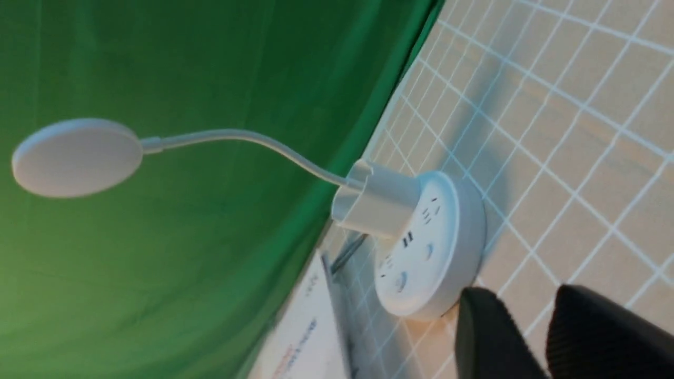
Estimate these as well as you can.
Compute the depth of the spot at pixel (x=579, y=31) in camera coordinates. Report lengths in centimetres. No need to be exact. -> I'd estimate 35 cm.
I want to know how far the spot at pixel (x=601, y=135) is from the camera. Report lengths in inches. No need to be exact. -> That's 12 in.
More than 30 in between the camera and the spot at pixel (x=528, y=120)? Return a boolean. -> False
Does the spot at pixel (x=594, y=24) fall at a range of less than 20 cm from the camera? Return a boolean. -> False
